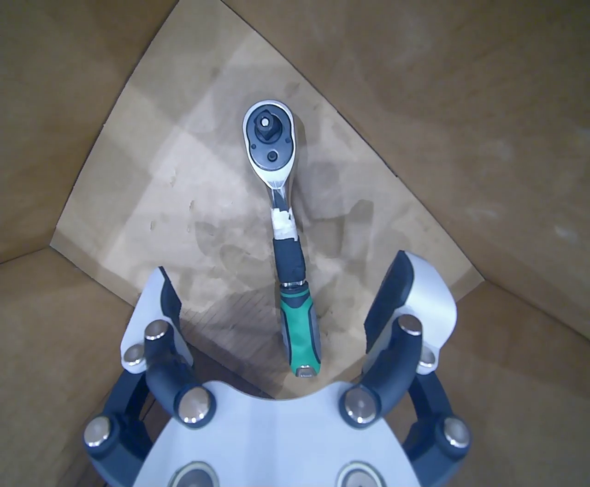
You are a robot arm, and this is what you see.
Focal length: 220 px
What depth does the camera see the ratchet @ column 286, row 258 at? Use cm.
It's about 15.5 cm away.
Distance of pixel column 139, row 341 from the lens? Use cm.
Somewhere near 8.2 cm.
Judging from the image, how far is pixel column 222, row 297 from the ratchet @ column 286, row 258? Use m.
They're about 0.071 m apart.
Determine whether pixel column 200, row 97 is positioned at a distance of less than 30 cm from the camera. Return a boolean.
True
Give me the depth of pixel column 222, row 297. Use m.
Somewhere near 0.186 m.
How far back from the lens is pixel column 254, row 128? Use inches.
Estimated at 4.8 in.
